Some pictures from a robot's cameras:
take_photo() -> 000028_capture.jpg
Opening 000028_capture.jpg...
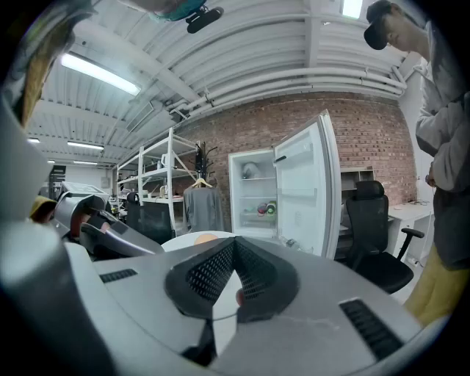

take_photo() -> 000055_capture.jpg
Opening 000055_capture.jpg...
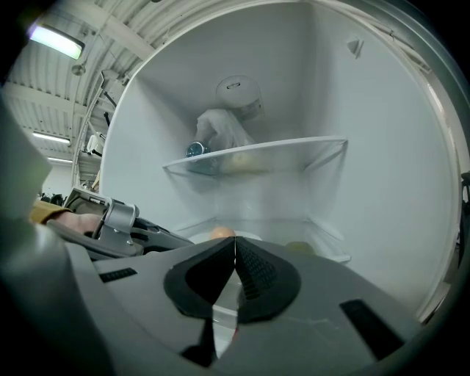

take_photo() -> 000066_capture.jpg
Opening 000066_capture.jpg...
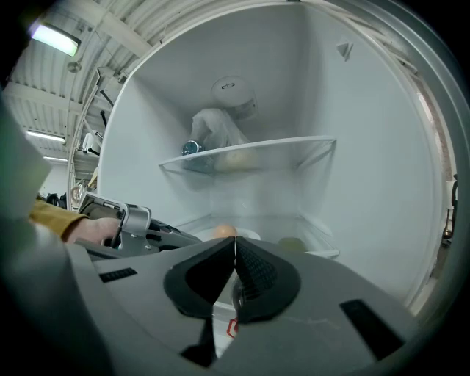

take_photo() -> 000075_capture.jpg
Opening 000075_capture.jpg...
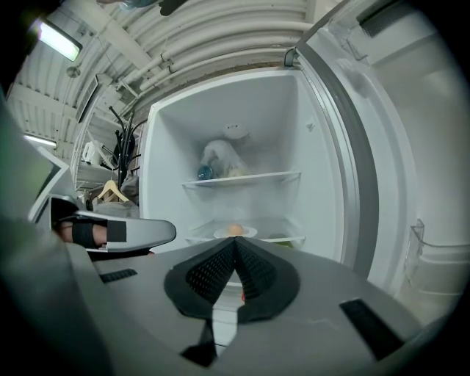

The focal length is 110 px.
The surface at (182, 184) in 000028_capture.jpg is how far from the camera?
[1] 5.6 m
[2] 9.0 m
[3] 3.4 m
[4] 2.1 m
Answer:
4
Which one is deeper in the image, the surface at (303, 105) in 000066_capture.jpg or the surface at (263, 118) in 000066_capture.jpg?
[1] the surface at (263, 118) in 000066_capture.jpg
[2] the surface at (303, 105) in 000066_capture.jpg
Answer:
1
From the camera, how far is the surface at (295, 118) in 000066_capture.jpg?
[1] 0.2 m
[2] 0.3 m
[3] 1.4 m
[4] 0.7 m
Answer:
2
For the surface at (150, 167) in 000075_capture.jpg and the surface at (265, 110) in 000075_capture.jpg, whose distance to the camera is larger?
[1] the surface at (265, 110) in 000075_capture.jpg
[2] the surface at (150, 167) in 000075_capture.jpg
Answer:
1
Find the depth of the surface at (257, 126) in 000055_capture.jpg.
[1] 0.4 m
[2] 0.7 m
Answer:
1
